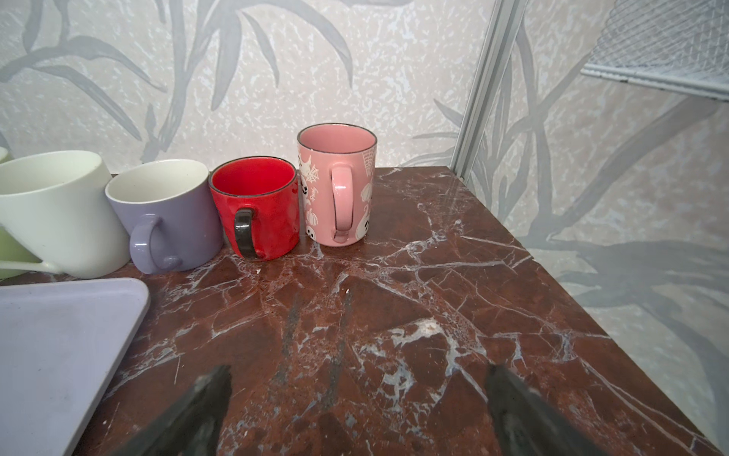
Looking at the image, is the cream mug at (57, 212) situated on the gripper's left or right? Left.
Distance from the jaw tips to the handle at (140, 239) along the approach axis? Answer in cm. 12.6 centimetres.
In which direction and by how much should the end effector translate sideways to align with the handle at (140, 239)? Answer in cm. 17.4 centimetres left.
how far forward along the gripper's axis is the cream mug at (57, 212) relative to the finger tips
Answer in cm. 13.6 centimetres.
